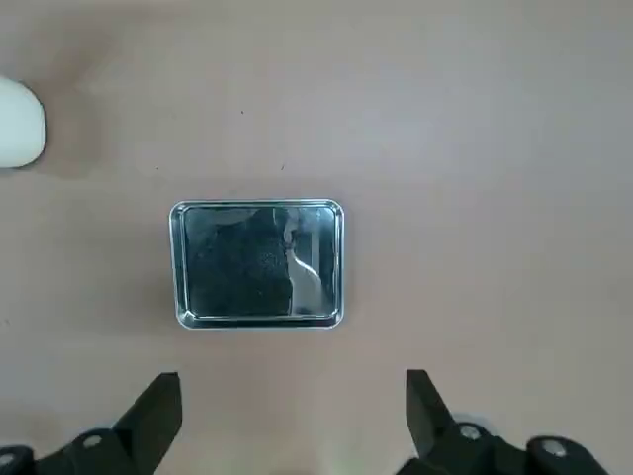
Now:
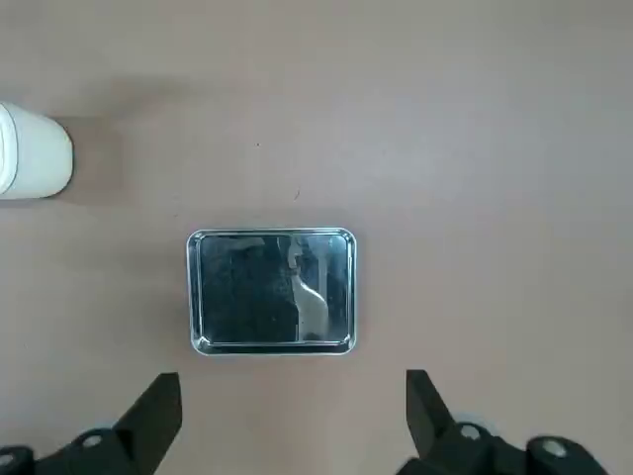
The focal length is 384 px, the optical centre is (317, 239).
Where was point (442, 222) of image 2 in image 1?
[433, 193]
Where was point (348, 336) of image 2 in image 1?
[336, 310]
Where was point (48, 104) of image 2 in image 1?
[15, 66]
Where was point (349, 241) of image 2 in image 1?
[337, 214]
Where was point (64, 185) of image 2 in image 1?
[38, 154]
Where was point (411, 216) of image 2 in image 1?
[402, 187]
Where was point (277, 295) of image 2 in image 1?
[264, 268]
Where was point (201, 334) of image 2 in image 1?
[186, 309]
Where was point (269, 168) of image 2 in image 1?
[254, 137]
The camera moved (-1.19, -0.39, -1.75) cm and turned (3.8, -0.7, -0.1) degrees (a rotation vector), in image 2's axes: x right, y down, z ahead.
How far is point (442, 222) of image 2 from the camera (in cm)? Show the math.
Match in image 1: (433, 193)
Lens distortion: small
Corrected for the turn = (433, 193) rotated by (-3.8, 0.7, 0.1) degrees = (438, 219)
Parallax in x = 438 - 442 = -4 px, too small to triangulate
Estimated depth: about 60.3 cm
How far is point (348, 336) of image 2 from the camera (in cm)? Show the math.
Match in image 1: (336, 310)
Lens distortion: small
Corrected for the turn = (336, 310) rotated by (-3.8, 0.7, 0.1) degrees = (341, 337)
Parallax in x = 341 - 348 = -7 px, too small to triangulate
Estimated depth: about 62.2 cm
